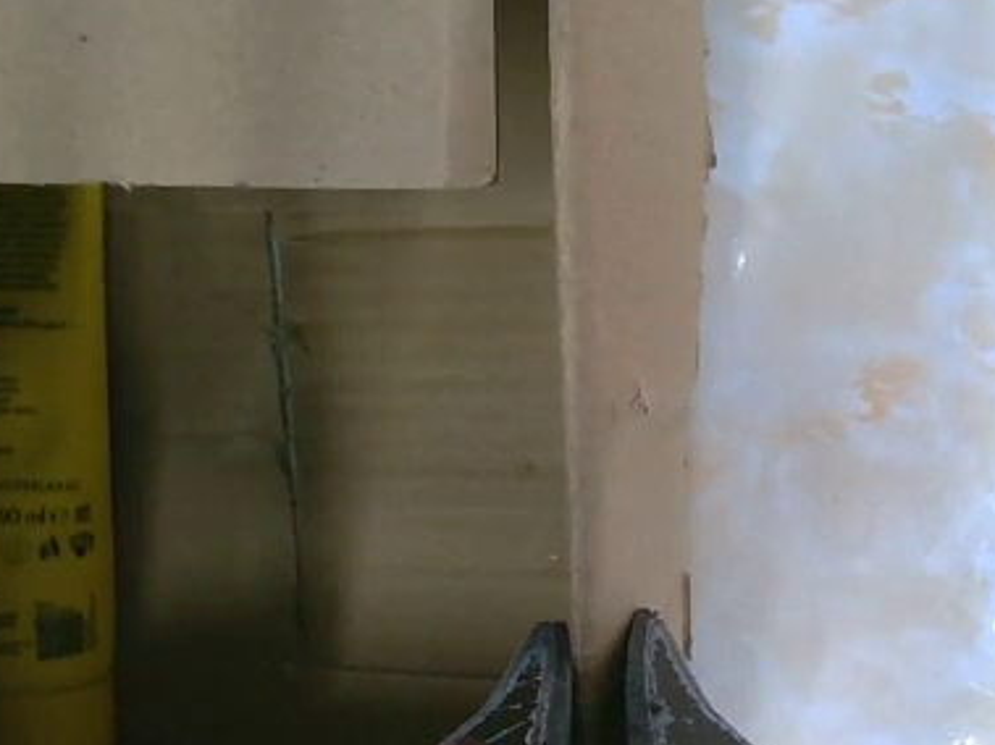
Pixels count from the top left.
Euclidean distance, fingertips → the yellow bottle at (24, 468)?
10.6 cm
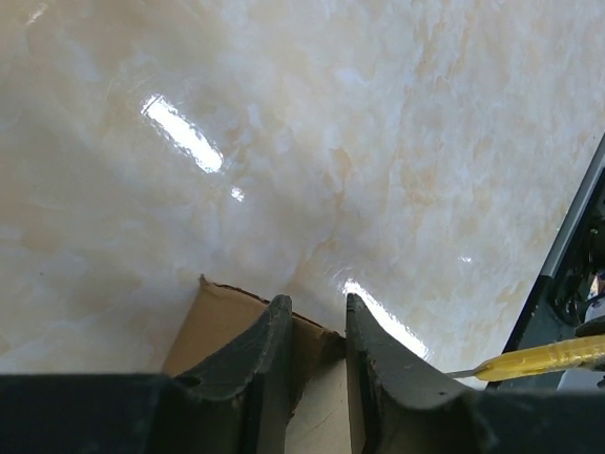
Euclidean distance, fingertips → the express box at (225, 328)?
6.6 cm
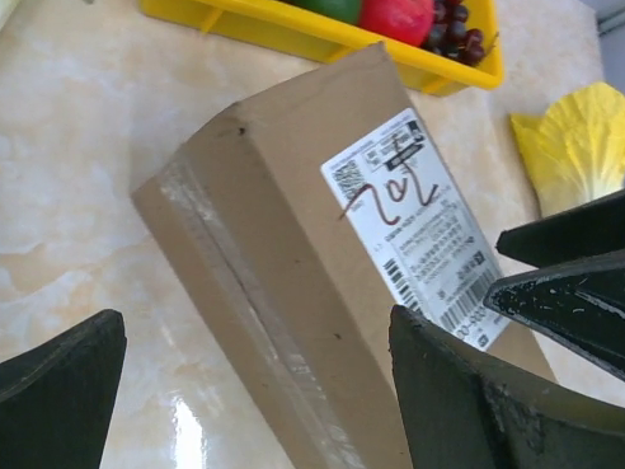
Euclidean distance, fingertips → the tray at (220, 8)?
28.0 cm
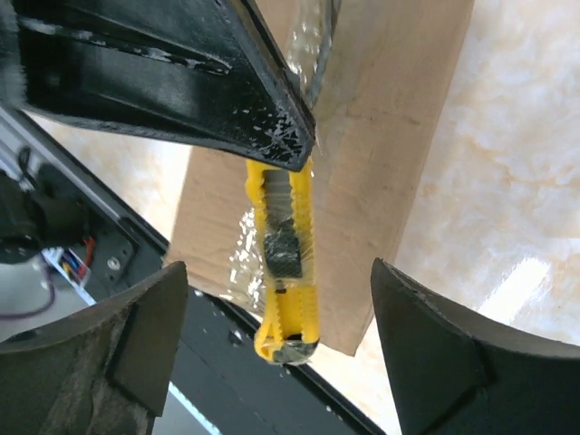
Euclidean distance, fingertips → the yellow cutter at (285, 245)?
1.4 cm
